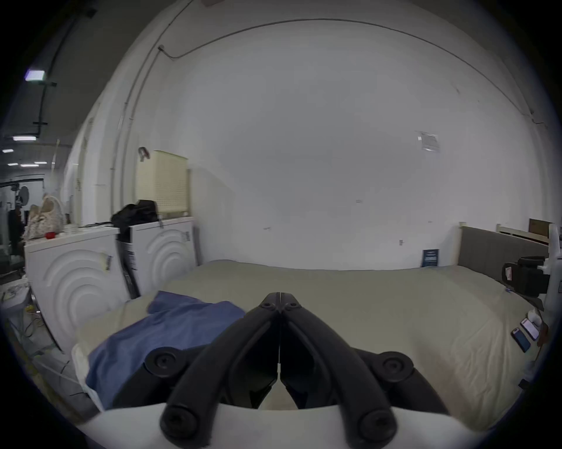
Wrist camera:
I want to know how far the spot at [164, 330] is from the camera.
Roughly 39.4 cm.
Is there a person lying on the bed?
No, nobody is lying on the bed.
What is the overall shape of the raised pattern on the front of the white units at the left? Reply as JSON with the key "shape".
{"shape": "circular"}
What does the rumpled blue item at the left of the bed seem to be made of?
Fabric
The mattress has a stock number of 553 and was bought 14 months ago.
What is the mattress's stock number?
553
